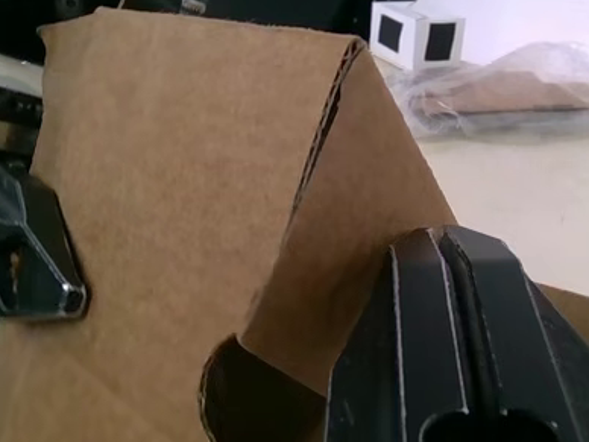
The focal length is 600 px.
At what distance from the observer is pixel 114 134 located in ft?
0.414

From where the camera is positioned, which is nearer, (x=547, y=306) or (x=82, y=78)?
(x=547, y=306)

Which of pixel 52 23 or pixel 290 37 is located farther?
pixel 52 23

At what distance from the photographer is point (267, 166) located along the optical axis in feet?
0.283

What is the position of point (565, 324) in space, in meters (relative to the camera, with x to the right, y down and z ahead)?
(0.031, 0.012, 0.066)

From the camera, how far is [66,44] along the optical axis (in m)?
0.161

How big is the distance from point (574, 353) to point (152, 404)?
64mm

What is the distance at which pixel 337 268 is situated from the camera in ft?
0.282

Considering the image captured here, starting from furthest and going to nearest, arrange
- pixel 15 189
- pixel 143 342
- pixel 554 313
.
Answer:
pixel 15 189, pixel 143 342, pixel 554 313

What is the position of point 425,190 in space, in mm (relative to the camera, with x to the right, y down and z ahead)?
(21, -5, 95)

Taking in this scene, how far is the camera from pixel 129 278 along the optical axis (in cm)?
11.0

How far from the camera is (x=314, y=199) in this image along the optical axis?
82mm

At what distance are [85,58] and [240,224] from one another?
8.4cm

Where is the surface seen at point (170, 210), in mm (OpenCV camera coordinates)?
(-21, -2, 103)

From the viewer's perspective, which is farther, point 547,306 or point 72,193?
point 72,193

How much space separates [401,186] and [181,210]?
0.036m

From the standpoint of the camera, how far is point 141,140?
114 mm

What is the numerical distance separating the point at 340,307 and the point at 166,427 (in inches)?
1.26

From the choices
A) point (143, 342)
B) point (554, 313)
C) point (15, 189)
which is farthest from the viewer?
point (15, 189)

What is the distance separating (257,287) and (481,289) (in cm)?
3.1

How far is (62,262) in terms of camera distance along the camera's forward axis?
124 millimetres

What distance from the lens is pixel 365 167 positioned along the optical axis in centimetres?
8.6

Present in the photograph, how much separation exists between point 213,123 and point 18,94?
9.5 centimetres
